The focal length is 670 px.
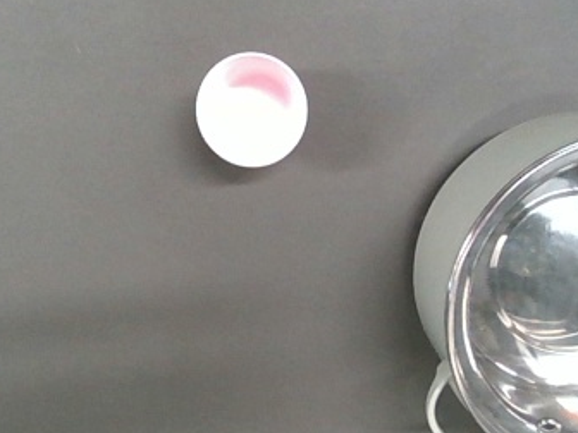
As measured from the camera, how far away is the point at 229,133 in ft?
1.697

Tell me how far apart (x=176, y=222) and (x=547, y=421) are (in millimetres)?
325

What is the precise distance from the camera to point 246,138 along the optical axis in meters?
0.519

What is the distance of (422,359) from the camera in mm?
580

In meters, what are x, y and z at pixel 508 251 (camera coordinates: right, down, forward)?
(0.169, 0.027, 0.511)

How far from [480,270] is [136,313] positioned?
11.33 inches

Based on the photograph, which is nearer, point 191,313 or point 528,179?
point 528,179

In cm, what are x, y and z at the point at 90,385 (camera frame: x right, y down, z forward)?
(-17.7, 15.1, 58.4)

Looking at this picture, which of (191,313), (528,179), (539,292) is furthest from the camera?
(191,313)

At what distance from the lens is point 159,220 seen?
1.820ft

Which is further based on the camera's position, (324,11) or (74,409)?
(74,409)

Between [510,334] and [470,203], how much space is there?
13.4cm

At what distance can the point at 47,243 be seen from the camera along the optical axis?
55.8 cm

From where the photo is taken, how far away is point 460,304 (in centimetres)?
44.1

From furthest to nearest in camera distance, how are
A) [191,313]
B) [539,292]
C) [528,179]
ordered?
1. [191,313]
2. [539,292]
3. [528,179]

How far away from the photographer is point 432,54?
529mm

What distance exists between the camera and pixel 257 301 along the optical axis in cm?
56.9

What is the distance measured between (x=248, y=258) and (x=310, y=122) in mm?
124

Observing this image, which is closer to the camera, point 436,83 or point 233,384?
point 436,83

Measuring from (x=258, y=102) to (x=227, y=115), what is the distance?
0.086 feet

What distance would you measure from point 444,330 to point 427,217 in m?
0.110

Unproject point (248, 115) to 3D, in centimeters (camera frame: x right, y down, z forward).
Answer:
(-3.1, -7.7, 52.0)

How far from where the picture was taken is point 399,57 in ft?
1.737
